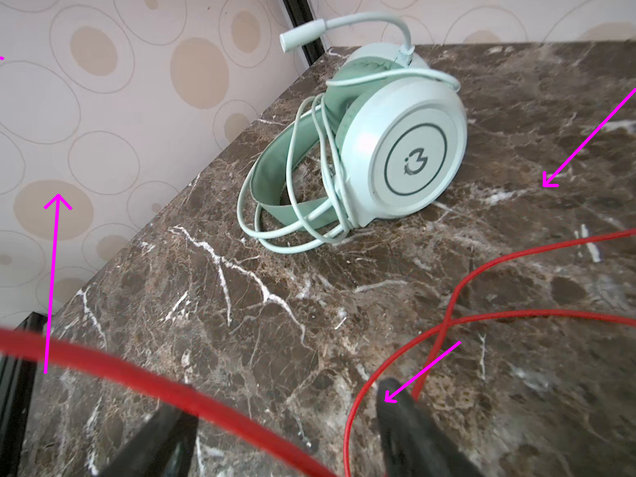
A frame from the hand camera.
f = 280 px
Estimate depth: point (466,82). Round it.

It's roughly 32 cm from the lens.

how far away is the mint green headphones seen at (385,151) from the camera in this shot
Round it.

Looks like 20 cm.

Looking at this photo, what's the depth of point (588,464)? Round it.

Approximately 14 cm.

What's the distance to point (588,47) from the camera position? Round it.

The camera is 28 cm from point (588,47).

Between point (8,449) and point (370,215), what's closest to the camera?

Point (370,215), it seems.

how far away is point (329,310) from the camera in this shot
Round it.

Estimated at 24 cm.

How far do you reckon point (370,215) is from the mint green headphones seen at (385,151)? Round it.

Around 5 cm.

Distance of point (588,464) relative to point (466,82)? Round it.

Straight line: 32 cm.

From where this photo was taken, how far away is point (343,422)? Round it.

Roughly 19 cm.

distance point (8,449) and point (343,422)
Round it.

roughly 43 cm

